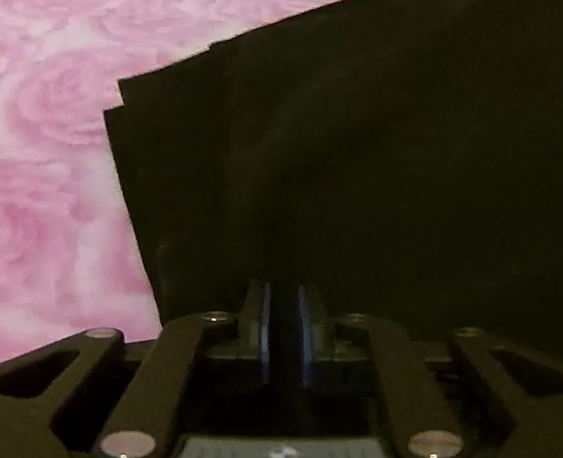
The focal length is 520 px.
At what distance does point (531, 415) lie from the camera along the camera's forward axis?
6.7 centimetres

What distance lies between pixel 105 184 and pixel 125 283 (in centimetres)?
6.4

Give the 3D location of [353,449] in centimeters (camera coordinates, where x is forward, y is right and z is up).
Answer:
(6.2, 0.9, -2.8)

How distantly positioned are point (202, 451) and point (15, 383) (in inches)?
1.43

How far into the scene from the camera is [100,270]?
22.4 centimetres

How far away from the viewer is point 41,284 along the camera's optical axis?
216 millimetres

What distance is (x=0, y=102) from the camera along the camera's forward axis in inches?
12.31

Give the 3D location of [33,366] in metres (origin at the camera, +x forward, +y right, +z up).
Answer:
(0.081, -0.042, -0.024)

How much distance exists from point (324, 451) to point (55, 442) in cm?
3.5

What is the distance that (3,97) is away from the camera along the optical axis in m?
0.32

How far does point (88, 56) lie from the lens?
1.137 feet

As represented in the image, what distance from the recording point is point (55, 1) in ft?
1.35

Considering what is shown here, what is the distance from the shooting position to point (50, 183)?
0.852ft

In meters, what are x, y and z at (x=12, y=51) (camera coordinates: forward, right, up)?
(0.357, -0.212, 0.133)

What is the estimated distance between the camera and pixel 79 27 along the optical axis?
376 mm
